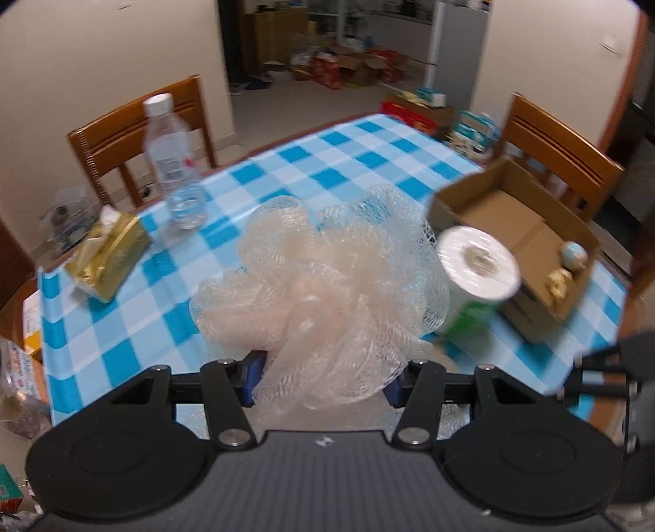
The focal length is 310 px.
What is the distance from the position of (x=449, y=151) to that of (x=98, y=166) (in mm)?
890

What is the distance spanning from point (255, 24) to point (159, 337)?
150.26 inches

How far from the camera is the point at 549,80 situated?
1100 millimetres

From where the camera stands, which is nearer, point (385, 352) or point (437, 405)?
point (437, 405)

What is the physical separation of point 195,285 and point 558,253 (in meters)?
0.606

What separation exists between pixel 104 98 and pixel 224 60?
7.912 feet

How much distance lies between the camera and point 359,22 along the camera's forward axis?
3360 millimetres

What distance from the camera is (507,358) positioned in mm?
339

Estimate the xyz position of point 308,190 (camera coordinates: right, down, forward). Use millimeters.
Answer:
(-28, -149, 524)

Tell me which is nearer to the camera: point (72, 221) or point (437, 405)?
point (437, 405)

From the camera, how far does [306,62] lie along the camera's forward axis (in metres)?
3.015

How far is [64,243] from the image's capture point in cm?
137.1

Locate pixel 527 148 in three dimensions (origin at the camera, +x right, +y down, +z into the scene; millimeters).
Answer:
(608, -380, 704)

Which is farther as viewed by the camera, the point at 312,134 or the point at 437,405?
the point at 312,134

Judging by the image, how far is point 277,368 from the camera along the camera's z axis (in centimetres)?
11.8

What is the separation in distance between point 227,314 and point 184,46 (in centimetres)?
204.0

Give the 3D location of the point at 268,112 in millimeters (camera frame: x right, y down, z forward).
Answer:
(-495, -1465, 2431)

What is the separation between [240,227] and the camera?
470 millimetres

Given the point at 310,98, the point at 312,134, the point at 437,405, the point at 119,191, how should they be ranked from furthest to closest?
the point at 310,98 > the point at 119,191 > the point at 312,134 > the point at 437,405

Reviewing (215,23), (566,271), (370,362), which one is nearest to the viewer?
(370,362)

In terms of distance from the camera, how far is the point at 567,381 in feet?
0.535

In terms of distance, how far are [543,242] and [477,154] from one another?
1.383 meters

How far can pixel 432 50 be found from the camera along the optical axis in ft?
5.810
